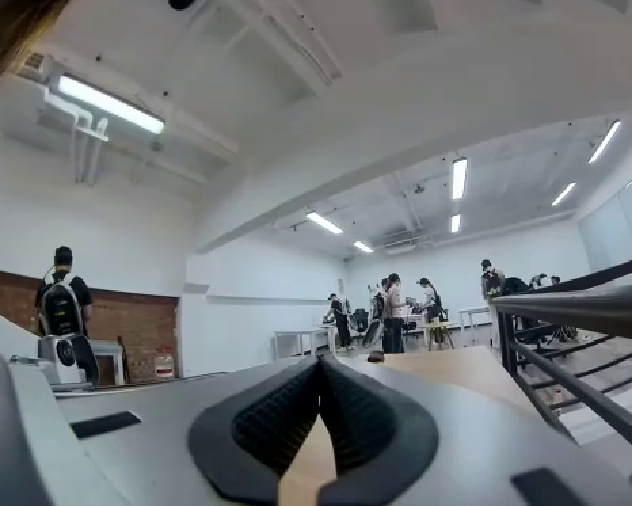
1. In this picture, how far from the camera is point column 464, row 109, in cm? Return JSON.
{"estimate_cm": 116.2}
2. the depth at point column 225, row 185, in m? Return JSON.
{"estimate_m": 2.732}
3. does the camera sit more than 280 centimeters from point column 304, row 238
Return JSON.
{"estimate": true}
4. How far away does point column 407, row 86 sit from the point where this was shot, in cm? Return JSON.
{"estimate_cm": 144.1}
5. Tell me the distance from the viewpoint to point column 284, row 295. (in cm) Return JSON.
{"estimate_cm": 452.8}
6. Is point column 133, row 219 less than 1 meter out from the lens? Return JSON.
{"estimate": false}
